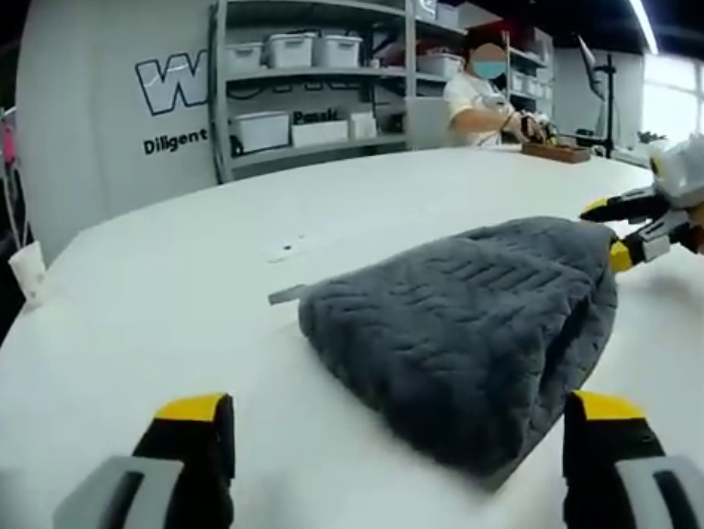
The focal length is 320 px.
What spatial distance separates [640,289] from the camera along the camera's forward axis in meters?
0.227

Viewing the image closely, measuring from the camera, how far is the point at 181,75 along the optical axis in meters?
1.835

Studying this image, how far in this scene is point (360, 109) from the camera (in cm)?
278.6

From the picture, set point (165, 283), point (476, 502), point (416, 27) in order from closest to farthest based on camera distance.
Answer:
point (476, 502), point (165, 283), point (416, 27)

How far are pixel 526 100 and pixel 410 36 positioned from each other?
8.466 ft

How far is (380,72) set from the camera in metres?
2.084

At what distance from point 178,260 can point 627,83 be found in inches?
251.85

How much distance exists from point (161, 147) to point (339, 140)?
1.435m

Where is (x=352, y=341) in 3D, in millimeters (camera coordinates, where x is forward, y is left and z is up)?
(186, 0, -46)

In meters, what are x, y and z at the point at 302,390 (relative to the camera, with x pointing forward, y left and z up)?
(0.188, 0.033, -0.079)

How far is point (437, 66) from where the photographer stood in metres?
2.475

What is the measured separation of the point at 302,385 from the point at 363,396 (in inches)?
1.67

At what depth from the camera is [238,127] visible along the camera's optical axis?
1961mm

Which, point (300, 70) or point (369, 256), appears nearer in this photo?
point (369, 256)

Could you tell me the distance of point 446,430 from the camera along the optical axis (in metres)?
0.137

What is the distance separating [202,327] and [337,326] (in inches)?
5.48

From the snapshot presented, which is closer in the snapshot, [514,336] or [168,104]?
[514,336]

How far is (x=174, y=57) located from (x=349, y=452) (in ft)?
8.875

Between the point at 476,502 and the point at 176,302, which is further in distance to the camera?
the point at 176,302

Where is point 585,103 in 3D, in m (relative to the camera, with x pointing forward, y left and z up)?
(3.819, -3.985, 2.874)

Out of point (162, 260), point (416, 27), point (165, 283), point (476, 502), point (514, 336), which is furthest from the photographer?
point (416, 27)

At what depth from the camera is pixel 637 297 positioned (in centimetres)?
21.5

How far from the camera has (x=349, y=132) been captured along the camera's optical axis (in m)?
2.476
